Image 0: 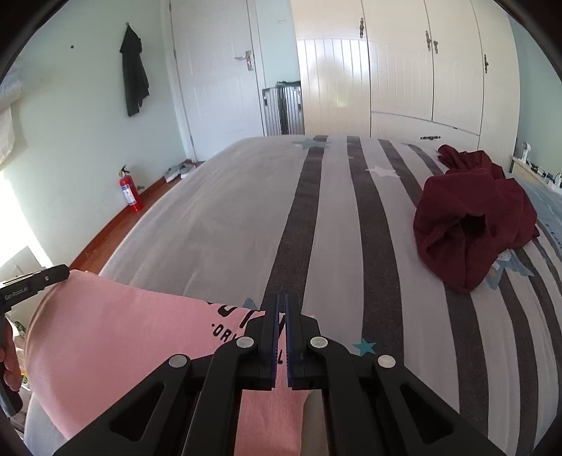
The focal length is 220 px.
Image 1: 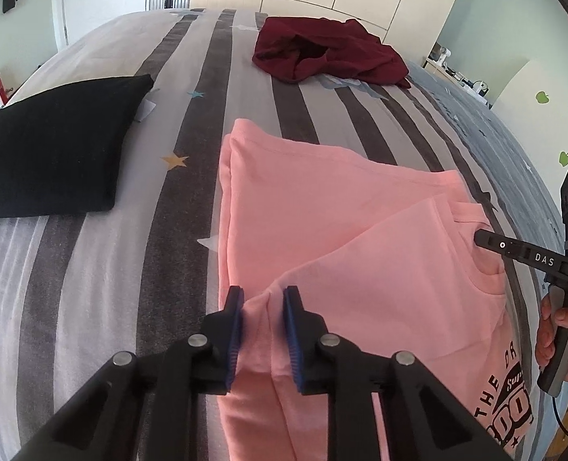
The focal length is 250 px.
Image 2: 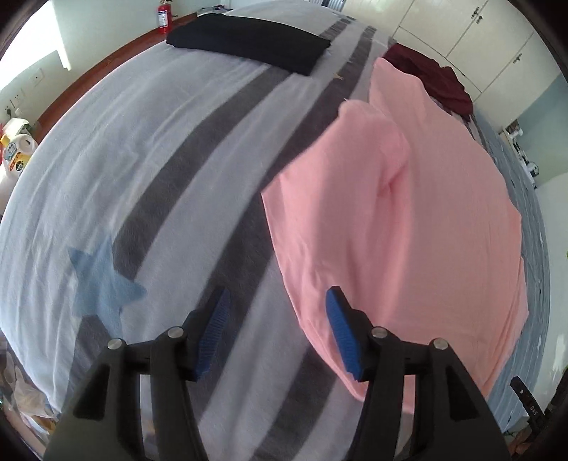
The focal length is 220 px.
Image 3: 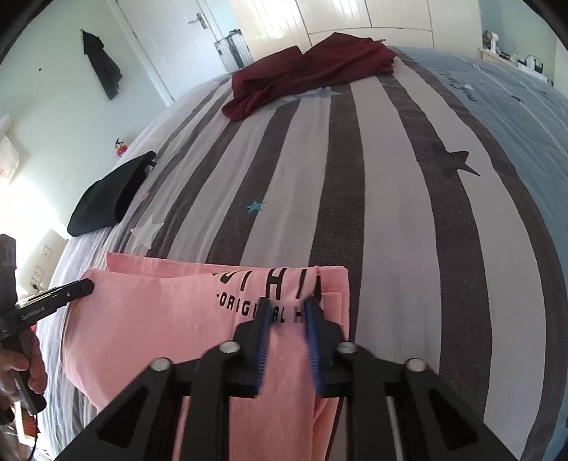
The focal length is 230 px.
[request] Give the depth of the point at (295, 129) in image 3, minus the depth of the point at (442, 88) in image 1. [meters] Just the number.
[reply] -0.322
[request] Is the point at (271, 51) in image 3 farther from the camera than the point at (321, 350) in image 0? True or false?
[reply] True
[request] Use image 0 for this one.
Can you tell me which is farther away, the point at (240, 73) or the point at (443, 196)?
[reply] point at (240, 73)
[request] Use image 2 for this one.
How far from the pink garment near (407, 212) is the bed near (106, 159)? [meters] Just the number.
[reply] 0.364
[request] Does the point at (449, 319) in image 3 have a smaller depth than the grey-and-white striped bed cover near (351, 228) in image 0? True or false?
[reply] True
